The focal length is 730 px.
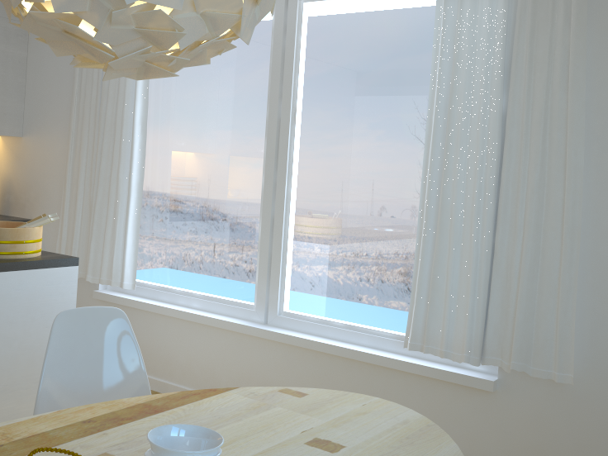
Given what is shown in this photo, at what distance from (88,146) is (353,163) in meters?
1.95

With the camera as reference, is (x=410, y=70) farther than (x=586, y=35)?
Yes

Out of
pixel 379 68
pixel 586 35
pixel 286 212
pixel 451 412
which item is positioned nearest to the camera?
pixel 586 35

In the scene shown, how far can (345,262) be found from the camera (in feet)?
12.9

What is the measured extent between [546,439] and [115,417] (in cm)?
206

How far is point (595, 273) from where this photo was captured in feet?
10.3

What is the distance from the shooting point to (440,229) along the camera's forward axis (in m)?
3.41

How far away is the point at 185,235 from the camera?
15.0ft

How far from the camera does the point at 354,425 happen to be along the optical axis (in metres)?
2.08

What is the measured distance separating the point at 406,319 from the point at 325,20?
5.45 feet

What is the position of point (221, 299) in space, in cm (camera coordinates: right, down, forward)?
(-49, 43, 440)

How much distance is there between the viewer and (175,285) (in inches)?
183

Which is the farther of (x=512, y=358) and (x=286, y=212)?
(x=286, y=212)

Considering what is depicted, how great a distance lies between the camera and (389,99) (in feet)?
12.3

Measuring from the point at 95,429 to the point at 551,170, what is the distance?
2.18 meters

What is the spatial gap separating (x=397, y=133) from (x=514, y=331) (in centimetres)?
114

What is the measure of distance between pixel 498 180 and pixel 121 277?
250 centimetres

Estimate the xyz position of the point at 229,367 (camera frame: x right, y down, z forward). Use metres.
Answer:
(-0.43, 0.80, 4.28)

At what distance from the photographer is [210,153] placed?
445 cm

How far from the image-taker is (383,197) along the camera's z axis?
379 centimetres

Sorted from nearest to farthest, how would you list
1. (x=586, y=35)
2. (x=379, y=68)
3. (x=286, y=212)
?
(x=586, y=35)
(x=379, y=68)
(x=286, y=212)

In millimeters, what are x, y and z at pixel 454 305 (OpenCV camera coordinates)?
(683, 348, 3379)

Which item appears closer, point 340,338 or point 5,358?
point 5,358
